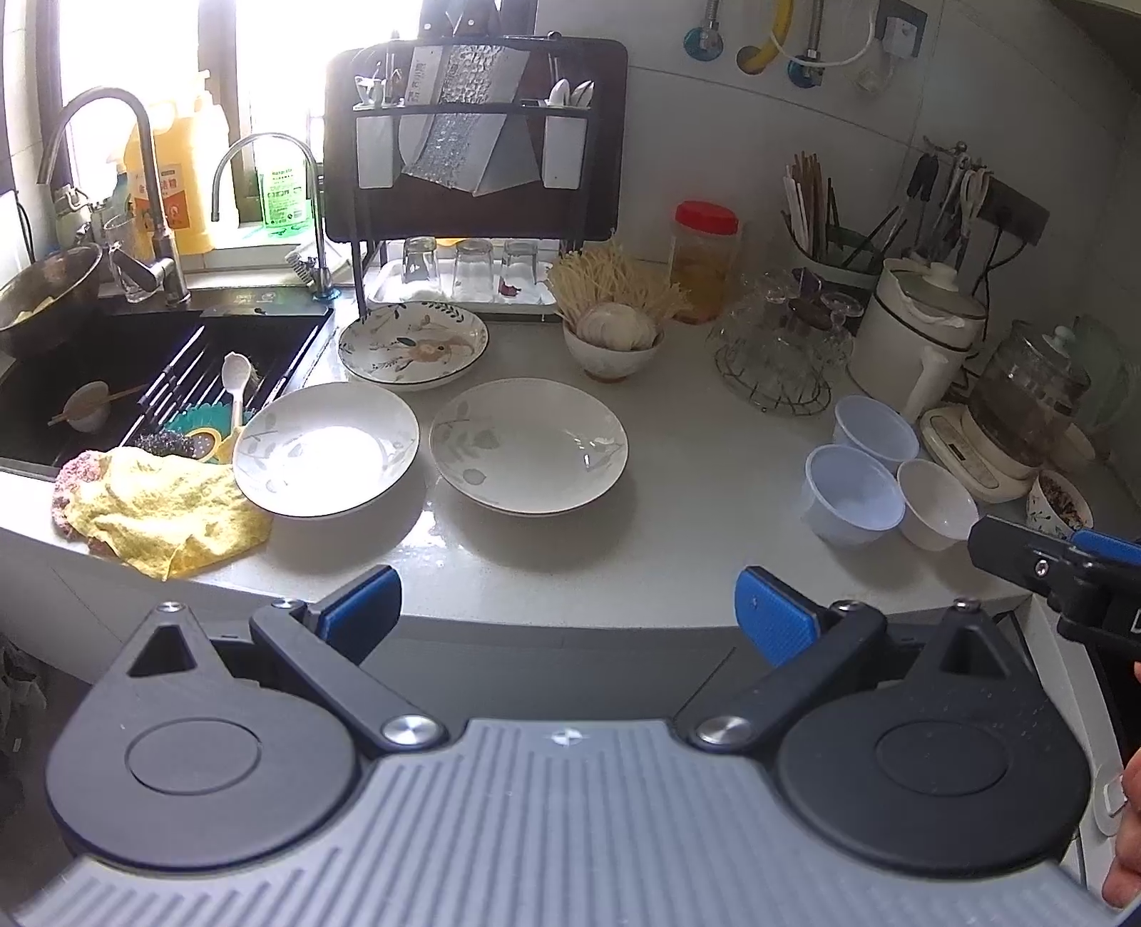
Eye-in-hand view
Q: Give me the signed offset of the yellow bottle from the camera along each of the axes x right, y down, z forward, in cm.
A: -61.6, -52.0, 59.0
